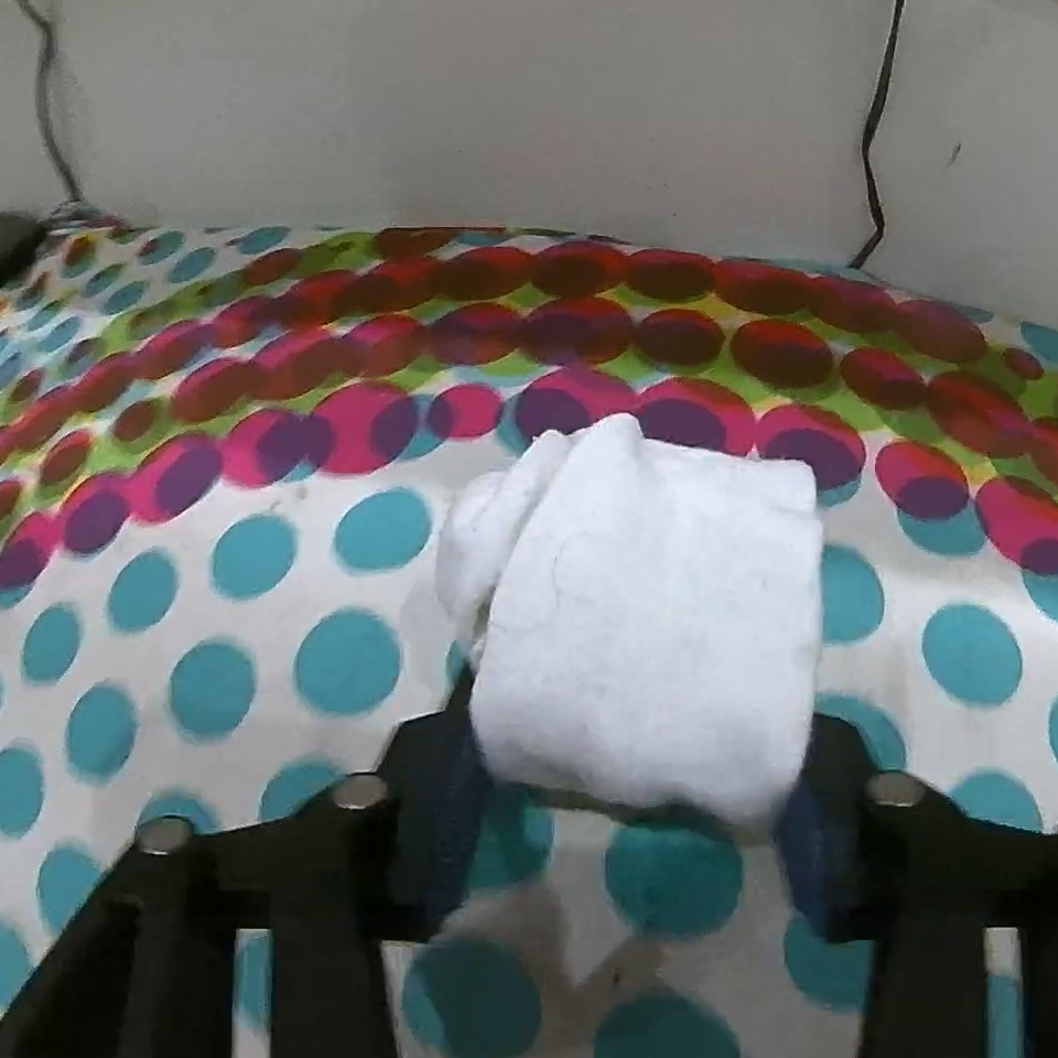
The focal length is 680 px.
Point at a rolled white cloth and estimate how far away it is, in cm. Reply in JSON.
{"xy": [651, 602], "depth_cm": 9.4}
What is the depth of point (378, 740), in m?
0.120
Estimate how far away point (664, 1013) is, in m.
0.088
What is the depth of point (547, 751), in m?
0.090
